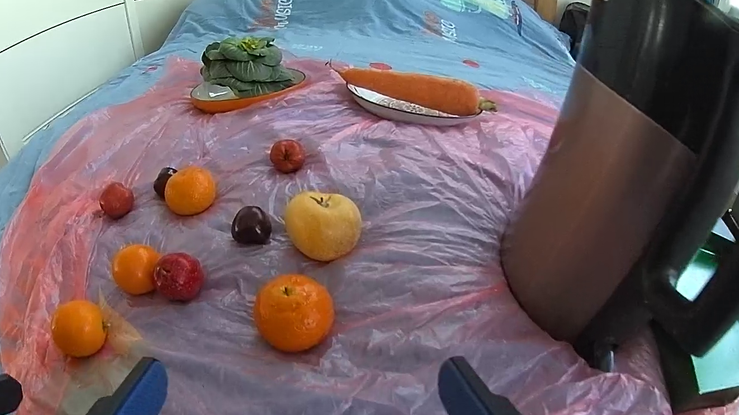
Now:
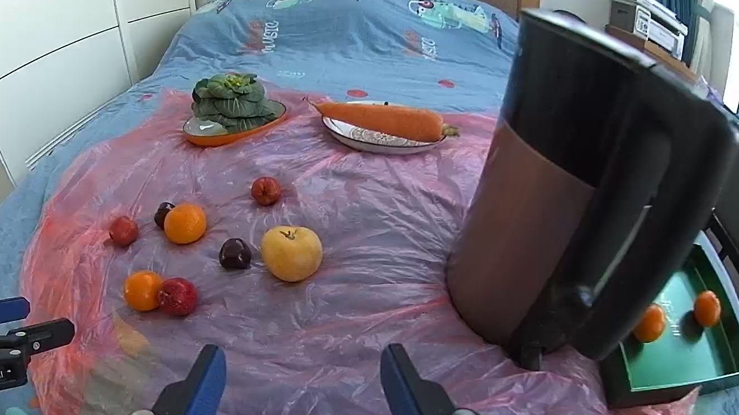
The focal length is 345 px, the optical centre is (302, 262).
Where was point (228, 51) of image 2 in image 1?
[238, 27]
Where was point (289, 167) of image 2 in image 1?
[313, 132]
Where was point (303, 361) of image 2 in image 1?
[343, 365]
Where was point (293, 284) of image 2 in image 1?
[325, 264]
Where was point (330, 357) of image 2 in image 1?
[377, 359]
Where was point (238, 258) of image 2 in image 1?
[256, 230]
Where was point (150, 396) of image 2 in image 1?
hidden
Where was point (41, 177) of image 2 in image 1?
[34, 150]
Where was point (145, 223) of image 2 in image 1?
[142, 192]
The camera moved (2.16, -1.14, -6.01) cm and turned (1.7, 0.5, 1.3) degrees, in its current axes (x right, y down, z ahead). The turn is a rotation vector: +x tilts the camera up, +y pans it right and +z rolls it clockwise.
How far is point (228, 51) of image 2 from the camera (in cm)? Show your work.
In image 1: (238, 27)
Lens distortion: too large to triangulate
Depth by eye ≈ 100.4 cm
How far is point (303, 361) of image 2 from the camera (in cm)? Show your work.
In image 1: (343, 365)
Lens distortion: small
With the camera's turn undone = (343, 365) rotated by (-1.7, -0.5, -1.3) degrees = (343, 375)
Parallax in x = 343 − 303 = 40 px
Pixels from centre = 343 − 302 = 41 px
Depth = (focal length × move right − pixels from centre × move ahead) / parallax = (345 × 2.16 − 41 × (-6.01)) / 40 = (745.2 − (-246.41)) / 40 = 991.61 / 40 = 24.8 cm
